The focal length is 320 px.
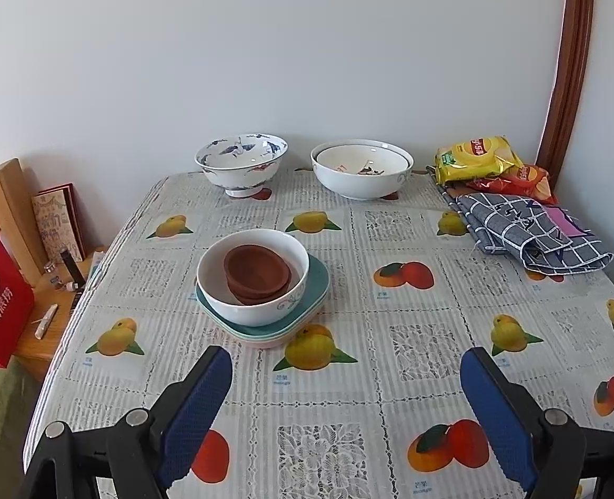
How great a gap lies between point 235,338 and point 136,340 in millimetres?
131

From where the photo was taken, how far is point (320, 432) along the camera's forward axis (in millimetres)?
265

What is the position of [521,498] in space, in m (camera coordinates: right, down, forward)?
(0.190, 0.231, 0.181)

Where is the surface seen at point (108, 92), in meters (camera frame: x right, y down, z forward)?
(-0.480, -0.368, 0.594)

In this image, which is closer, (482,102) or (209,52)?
(209,52)

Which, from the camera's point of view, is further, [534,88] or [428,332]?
[534,88]

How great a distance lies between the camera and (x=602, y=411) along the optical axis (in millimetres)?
224

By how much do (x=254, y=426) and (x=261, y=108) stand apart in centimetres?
60.3

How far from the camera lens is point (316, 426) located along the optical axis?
270 mm

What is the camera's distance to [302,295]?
0.35 meters

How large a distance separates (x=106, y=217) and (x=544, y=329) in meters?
1.00

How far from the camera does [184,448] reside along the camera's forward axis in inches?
2.97

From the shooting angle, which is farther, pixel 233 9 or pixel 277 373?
pixel 233 9

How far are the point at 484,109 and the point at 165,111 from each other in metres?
0.74

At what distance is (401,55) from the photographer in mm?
579

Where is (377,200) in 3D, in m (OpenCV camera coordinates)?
(0.131, -0.092, 0.596)

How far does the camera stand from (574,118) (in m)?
0.56

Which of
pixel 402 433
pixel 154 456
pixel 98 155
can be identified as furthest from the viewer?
pixel 98 155

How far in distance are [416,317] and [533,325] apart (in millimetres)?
169

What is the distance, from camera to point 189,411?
0.272ft

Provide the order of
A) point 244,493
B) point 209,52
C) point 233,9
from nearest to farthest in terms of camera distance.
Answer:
1. point 244,493
2. point 233,9
3. point 209,52

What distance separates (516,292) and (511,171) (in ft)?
1.09

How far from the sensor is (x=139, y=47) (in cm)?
54.4
